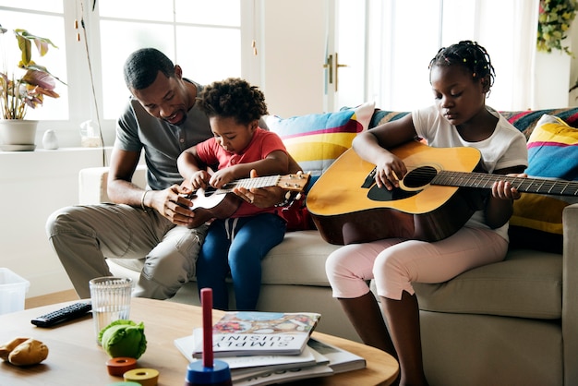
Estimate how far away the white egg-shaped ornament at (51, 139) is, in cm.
290.2
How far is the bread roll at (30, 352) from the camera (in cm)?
105.3
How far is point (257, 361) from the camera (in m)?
0.967
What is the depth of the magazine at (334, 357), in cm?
102.3
